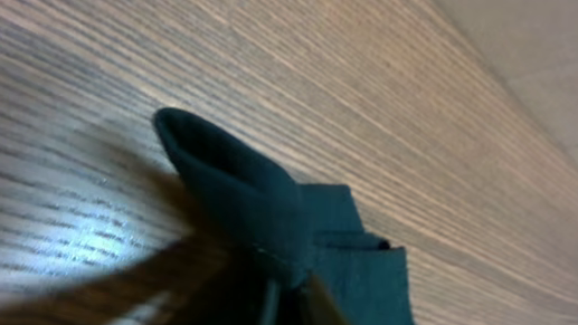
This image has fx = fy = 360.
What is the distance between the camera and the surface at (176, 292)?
118 mm
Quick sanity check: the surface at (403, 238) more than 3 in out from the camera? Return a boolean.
True
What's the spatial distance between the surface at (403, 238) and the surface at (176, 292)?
124 mm
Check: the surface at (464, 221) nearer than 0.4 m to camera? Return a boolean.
True
